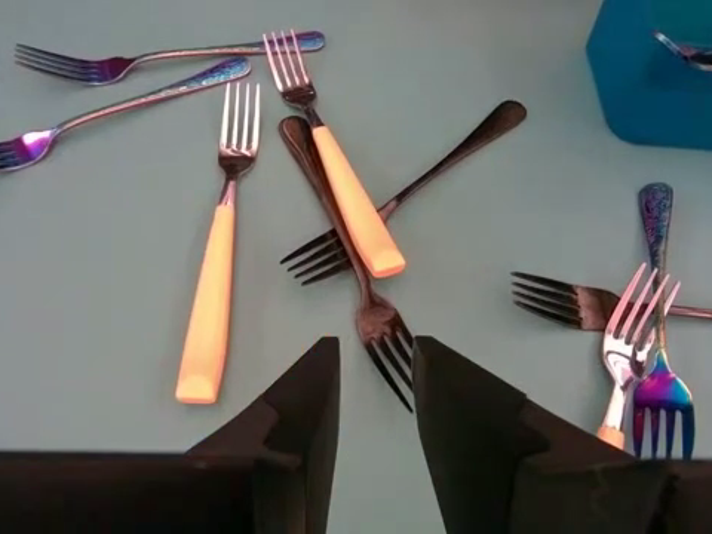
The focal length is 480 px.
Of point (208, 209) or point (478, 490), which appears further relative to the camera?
point (208, 209)

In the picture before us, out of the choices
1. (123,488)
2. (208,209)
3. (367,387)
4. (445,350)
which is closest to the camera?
(123,488)

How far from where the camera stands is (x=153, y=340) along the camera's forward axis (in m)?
0.235

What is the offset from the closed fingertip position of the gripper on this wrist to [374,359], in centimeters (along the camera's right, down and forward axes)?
(0.5, 2.6, 13.0)

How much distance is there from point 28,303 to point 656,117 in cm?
37.8

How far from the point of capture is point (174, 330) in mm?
239

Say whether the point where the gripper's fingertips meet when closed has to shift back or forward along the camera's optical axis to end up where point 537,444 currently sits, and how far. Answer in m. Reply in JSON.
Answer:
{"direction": "back", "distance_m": 0.048}

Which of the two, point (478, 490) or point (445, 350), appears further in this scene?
point (445, 350)

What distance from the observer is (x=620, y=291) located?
0.895 feet

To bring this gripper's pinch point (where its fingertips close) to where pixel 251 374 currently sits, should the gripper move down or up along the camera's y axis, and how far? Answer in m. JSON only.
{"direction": "down", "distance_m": 0.032}

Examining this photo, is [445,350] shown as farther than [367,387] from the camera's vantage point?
No

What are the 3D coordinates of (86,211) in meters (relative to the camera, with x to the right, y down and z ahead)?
(-0.156, -0.032, 0.268)

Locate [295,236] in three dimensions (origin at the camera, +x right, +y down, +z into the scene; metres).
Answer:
(-0.034, -0.017, 0.272)

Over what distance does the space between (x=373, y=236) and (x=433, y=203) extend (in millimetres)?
55

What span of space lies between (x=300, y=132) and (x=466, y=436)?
0.263 metres

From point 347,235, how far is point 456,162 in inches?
3.59

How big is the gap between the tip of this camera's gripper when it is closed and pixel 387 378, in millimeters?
130

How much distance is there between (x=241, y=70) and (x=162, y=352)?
0.673ft

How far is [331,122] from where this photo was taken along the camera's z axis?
0.316 metres

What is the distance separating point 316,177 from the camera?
0.289 m

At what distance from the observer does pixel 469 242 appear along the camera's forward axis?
0.280 meters

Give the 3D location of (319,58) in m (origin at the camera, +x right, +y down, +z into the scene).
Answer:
(-0.027, -0.150, 0.346)

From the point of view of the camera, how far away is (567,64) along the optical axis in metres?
0.364

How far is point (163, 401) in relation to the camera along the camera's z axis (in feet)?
0.726

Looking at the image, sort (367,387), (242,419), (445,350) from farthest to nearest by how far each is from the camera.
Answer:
(367,387) → (445,350) → (242,419)

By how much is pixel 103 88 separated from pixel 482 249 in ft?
0.885

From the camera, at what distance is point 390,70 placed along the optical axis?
346 millimetres
